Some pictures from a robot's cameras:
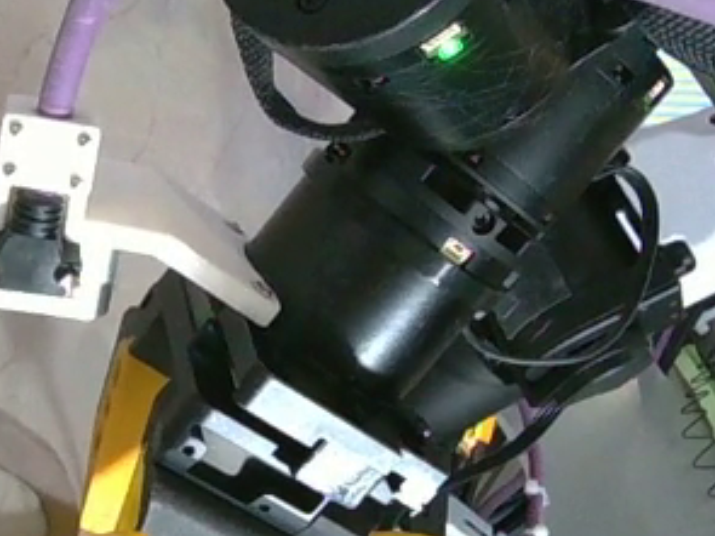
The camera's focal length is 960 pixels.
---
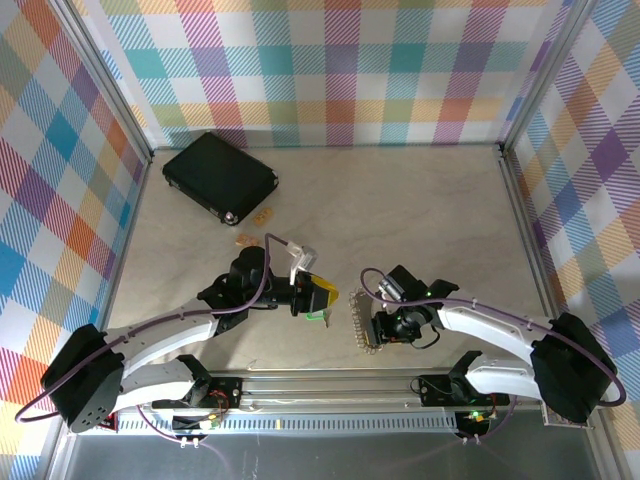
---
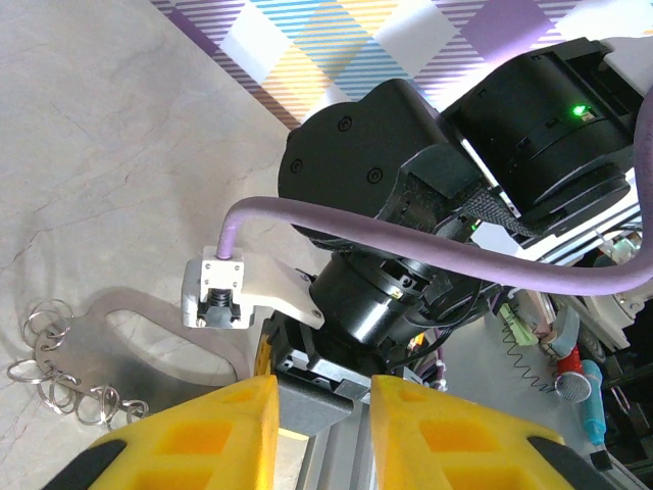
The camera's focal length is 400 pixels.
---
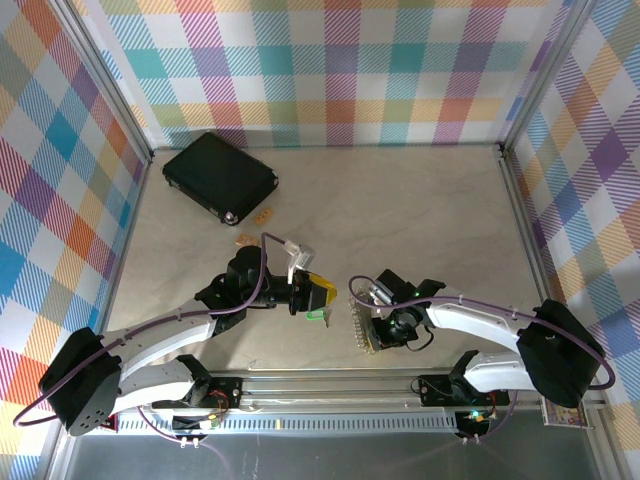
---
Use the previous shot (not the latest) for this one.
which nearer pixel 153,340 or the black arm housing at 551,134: The black arm housing at 551,134
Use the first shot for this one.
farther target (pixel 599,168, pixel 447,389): Pixel 447,389
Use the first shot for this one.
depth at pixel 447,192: 21 centimetres
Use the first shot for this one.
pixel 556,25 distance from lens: 18 centimetres
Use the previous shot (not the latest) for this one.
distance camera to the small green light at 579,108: 17 centimetres
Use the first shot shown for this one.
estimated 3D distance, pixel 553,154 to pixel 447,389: 22 centimetres
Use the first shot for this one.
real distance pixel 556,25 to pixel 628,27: 3 centimetres
